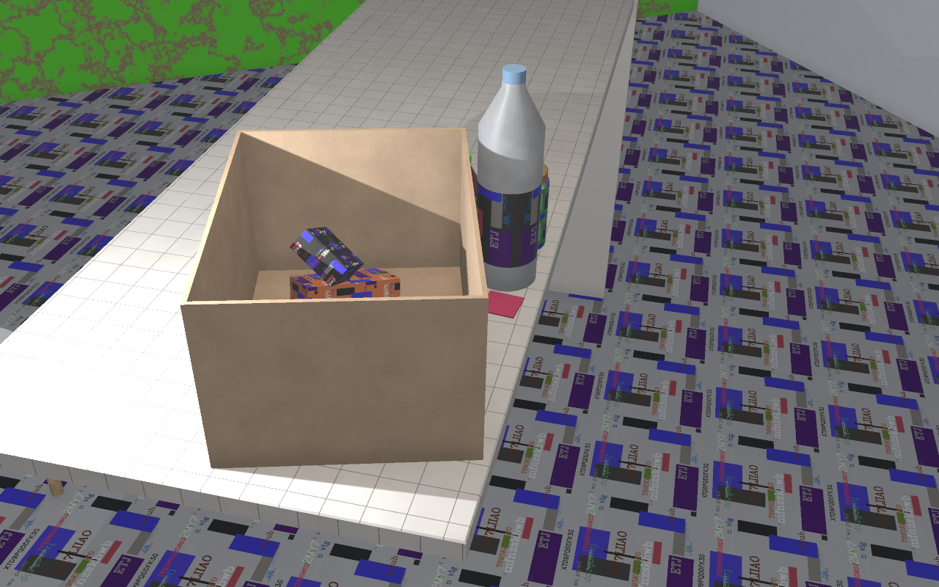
Input: What's the camera's distance to the bottle @ (510, 183)? No need to be exact.
Output: 4ft
Input: Measure the straight-line distance from the box @ (326, 255) to the bottle @ (510, 183). No need to be exact.
Output: 1ft
Input: the camera and the surface at (679, 522) less than 6ft apart?
Output: No
